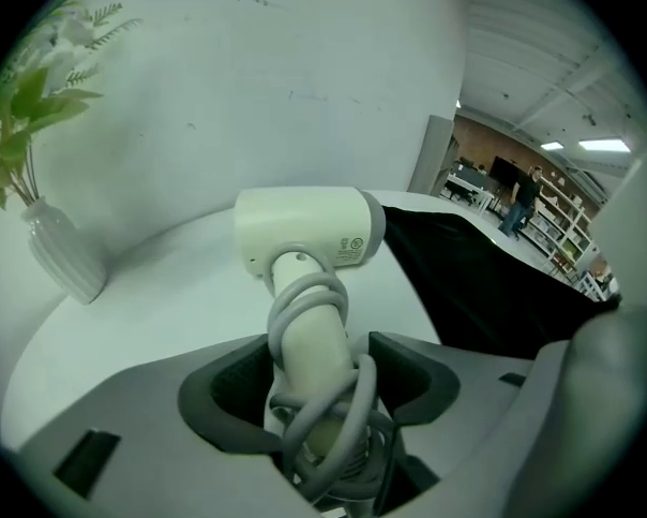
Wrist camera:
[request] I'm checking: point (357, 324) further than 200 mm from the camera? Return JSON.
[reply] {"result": false}
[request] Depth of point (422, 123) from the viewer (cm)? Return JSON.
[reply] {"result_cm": 58}
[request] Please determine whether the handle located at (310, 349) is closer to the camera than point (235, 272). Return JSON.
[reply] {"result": true}
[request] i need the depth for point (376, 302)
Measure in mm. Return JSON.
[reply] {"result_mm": 146}
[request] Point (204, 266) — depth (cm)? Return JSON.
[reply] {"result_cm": 16}
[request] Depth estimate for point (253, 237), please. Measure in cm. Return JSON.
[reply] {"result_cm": 11}
